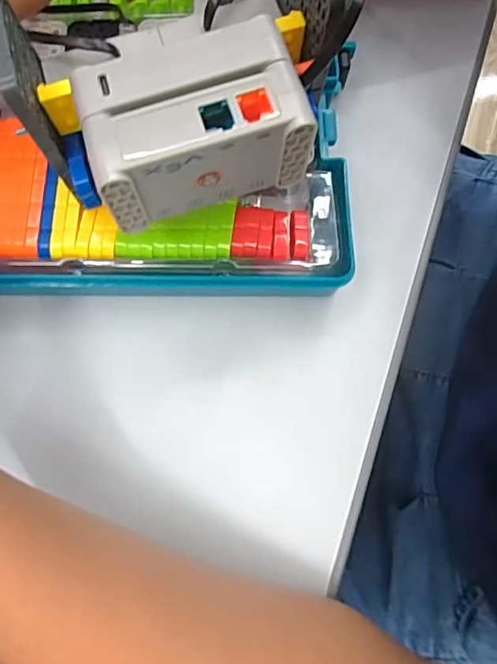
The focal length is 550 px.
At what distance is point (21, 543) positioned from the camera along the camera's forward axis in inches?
7.21

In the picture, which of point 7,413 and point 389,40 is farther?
point 389,40

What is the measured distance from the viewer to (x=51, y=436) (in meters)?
0.27

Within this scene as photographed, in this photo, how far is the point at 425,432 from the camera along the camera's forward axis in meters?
0.43

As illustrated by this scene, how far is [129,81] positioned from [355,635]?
230mm

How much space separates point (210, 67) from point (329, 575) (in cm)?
22.9

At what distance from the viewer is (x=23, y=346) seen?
0.925ft

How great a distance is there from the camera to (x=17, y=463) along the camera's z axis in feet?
0.87

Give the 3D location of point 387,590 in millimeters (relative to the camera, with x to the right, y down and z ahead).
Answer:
(93, 173, 424)

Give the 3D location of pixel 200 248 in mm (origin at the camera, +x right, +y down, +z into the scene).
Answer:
(-23, -41, 257)

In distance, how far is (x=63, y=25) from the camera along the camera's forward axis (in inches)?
10.60

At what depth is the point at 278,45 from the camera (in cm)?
17.4

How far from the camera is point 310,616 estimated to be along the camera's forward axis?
24.5 cm

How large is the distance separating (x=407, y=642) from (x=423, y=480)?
0.349ft

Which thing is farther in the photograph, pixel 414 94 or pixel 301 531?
pixel 414 94

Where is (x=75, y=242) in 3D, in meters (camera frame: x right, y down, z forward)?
(-0.084, -0.043, 0.254)

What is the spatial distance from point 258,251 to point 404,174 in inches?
4.24

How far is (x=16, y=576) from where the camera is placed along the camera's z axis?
17.8 centimetres

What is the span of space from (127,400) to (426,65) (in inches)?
10.11

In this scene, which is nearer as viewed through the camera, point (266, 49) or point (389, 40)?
point (266, 49)

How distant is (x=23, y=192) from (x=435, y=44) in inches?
10.13

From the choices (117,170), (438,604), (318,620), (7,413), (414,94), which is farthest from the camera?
(438,604)

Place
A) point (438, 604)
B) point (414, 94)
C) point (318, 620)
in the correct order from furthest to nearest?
1. point (438, 604)
2. point (414, 94)
3. point (318, 620)
